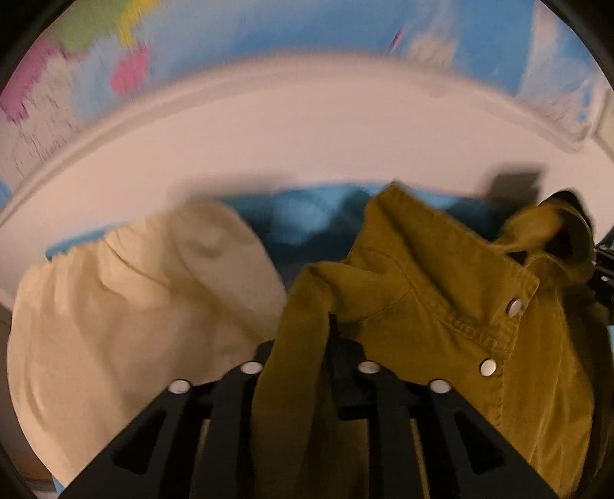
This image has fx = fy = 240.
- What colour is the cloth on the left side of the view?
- Cream
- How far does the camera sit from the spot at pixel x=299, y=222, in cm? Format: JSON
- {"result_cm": 16}
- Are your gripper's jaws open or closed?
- Slightly open
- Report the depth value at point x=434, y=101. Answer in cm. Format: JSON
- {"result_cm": 9}
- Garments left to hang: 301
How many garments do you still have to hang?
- 301 garments
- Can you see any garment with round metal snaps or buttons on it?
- Yes, the brownish garment has round metal fasteners.
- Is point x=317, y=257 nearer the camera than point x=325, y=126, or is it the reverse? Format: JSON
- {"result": "point x=325, y=126"}
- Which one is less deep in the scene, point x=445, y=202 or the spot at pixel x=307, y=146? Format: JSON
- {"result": "spot at pixel x=307, y=146"}
